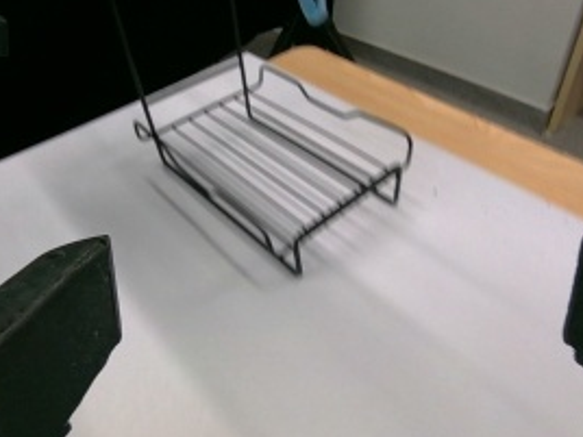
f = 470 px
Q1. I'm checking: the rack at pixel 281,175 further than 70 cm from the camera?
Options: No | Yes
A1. No

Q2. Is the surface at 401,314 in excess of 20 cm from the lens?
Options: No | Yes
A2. Yes

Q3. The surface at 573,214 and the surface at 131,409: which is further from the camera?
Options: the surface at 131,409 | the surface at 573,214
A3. the surface at 573,214

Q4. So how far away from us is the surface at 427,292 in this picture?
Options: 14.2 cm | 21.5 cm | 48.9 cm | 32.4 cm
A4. 32.4 cm

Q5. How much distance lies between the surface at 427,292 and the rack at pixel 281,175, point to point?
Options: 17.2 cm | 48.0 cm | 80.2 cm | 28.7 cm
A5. 17.2 cm

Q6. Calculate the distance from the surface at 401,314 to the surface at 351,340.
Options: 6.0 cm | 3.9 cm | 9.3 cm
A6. 3.9 cm

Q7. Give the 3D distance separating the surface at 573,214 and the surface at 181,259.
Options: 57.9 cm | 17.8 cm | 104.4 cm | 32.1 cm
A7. 32.1 cm

